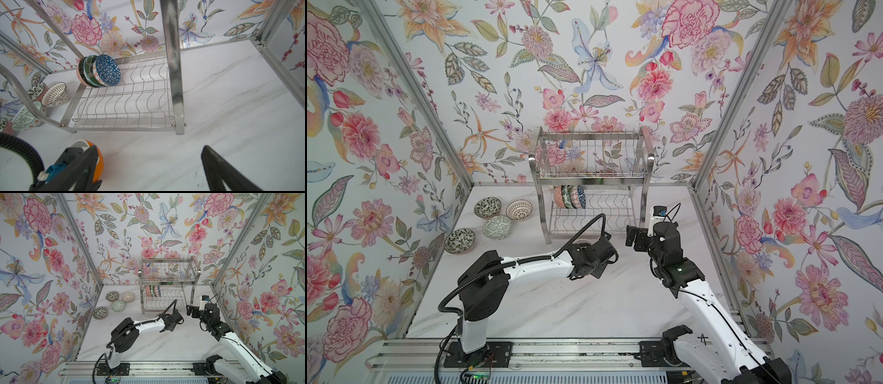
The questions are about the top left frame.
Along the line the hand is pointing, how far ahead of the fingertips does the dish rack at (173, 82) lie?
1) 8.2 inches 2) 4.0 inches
2

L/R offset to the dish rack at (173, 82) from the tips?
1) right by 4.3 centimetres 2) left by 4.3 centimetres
1

